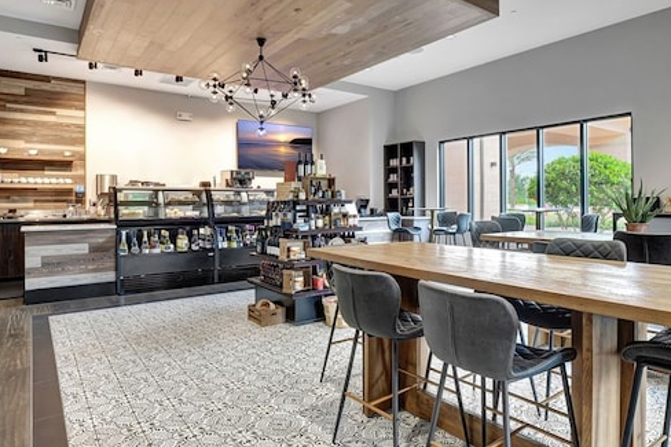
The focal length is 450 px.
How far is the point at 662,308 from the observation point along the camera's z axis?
1284 mm

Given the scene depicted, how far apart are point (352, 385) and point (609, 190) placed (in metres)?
5.39

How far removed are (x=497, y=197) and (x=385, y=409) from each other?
254 inches

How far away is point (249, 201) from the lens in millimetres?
6880

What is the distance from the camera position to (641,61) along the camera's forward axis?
5834mm

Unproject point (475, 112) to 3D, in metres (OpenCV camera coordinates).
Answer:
(2.58, -2.06, 8.16)

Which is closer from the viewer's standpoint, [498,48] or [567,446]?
[567,446]

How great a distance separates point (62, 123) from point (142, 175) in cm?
154

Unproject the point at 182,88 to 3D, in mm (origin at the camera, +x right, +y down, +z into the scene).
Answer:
(-2924, -2584, 8597)

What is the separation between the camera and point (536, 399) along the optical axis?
2.64 metres

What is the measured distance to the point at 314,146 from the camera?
10868mm

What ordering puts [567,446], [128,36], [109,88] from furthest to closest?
1. [109,88]
2. [128,36]
3. [567,446]

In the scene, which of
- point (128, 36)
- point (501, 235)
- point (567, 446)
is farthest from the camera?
point (128, 36)

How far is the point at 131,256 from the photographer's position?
6.05 meters

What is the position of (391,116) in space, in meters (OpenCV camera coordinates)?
(1.24, -2.37, 9.82)

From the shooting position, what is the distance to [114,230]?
5.93 m

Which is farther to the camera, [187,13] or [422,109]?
[422,109]

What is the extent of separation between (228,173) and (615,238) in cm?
719

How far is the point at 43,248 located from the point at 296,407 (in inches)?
175

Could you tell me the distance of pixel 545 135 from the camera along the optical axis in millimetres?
7273

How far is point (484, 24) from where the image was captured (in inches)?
237

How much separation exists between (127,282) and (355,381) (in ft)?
13.5

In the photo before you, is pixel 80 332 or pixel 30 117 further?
pixel 30 117
